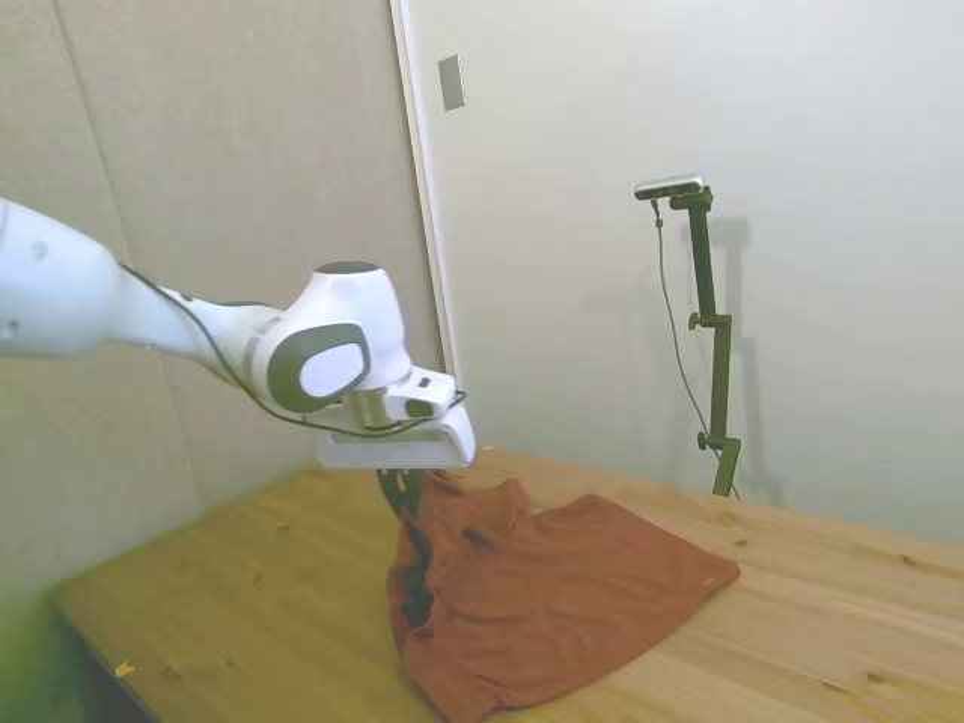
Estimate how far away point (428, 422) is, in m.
0.679
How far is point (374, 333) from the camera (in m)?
0.632
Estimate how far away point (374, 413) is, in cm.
66.8
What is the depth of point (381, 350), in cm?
64.4
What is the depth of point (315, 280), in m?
0.617
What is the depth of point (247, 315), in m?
0.637
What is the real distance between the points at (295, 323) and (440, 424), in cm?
19.6
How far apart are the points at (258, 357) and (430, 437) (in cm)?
21.9
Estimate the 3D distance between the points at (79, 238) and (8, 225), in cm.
4.4
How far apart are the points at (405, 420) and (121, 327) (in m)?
0.295
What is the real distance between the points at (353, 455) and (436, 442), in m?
0.111
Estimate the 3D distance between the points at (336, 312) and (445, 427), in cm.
17.9
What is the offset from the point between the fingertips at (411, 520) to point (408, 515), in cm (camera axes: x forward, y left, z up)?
-1.7, 0.2, 1.0
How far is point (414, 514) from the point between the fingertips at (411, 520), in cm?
2.5
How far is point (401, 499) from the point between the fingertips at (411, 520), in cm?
4.4
